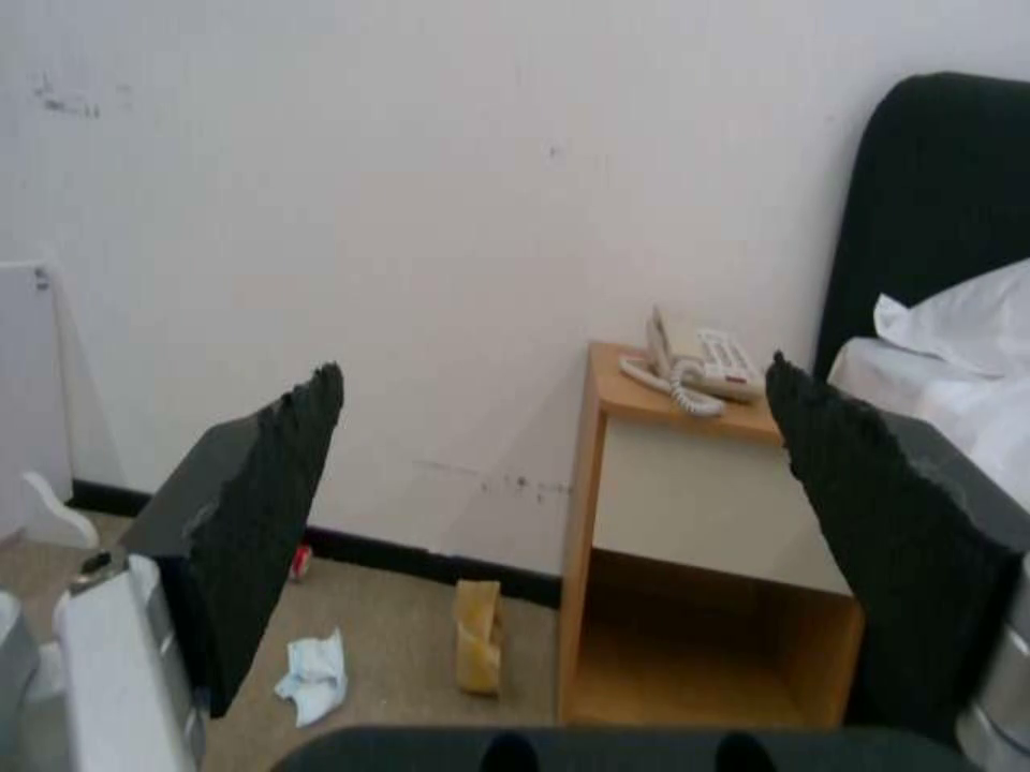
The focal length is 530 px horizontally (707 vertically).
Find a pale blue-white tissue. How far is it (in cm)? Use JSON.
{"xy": [311, 670], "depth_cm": 89.9}
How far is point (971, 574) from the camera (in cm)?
7.5
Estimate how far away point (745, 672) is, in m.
0.949
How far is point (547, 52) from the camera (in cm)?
96.2
